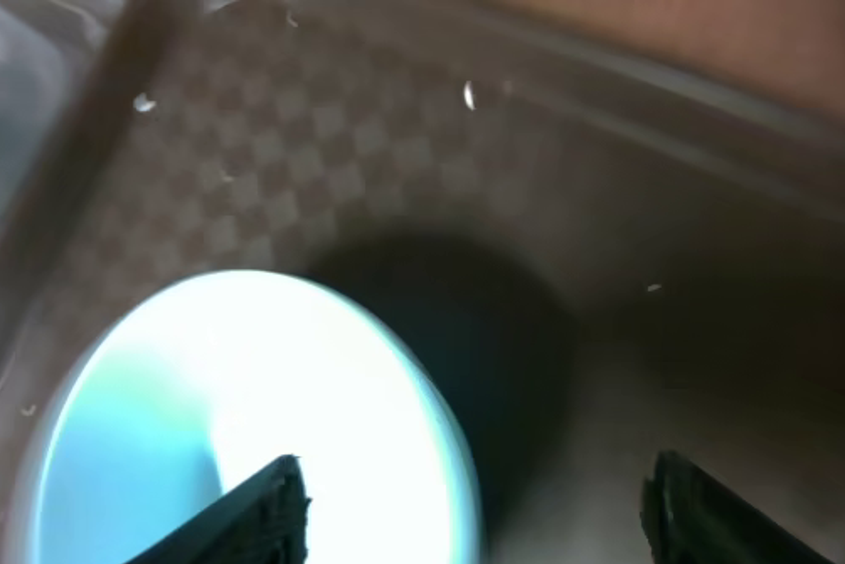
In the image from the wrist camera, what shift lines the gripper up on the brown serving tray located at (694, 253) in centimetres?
6.1cm right and 2.2cm up
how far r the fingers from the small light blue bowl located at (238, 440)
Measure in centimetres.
8.9cm
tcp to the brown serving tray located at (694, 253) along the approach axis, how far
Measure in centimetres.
6.8cm
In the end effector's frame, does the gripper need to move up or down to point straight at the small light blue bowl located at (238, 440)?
down
